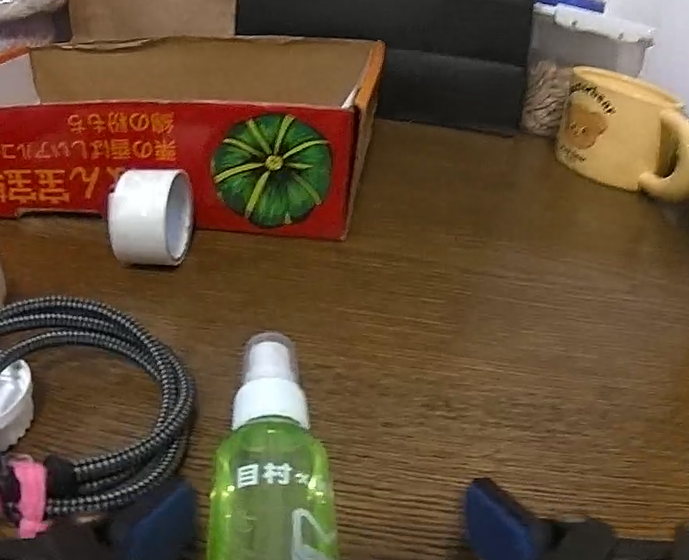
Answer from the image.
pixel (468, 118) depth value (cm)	49.7
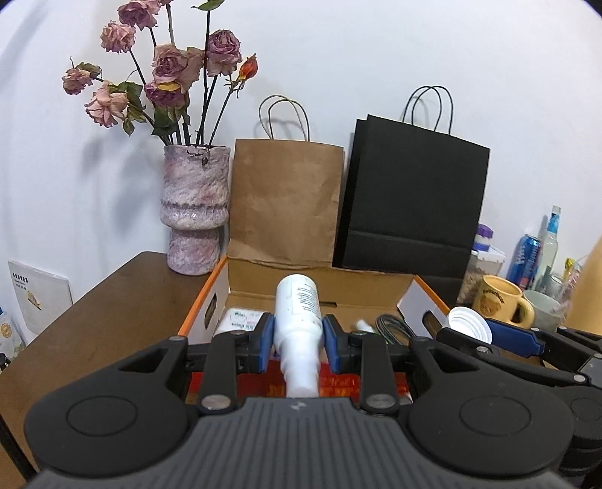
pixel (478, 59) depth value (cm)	44.3
